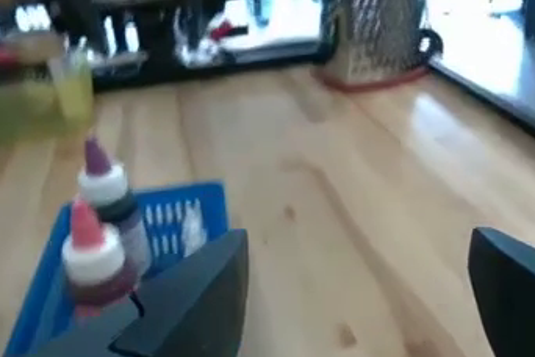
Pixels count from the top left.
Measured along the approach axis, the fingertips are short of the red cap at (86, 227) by 125 millimeters.
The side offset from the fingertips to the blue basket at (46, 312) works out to 166 millimeters to the left.
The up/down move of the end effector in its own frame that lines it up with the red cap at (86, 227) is 56 millimeters down.
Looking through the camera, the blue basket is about 285 millimeters away.
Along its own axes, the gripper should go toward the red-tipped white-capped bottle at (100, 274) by 119 millimeters to the left and 78 millimeters down.
